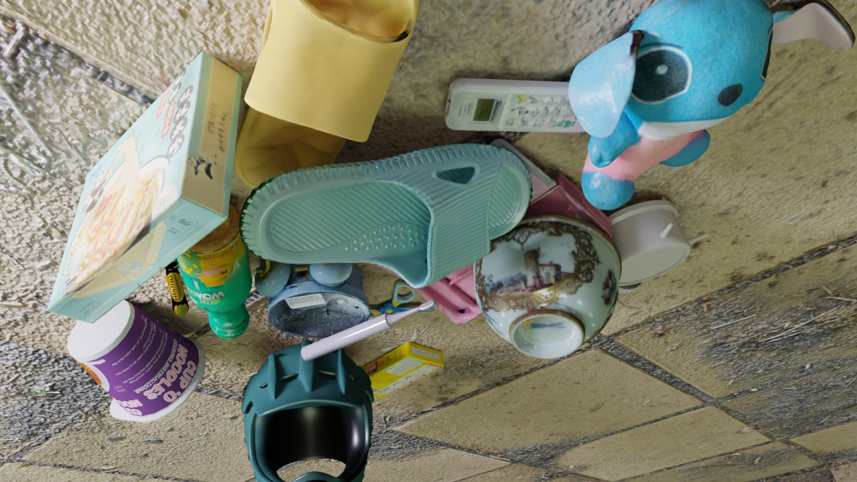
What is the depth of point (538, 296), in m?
0.584
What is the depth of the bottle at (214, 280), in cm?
65.9
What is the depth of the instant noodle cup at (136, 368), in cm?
74.7
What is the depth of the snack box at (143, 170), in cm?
48.0
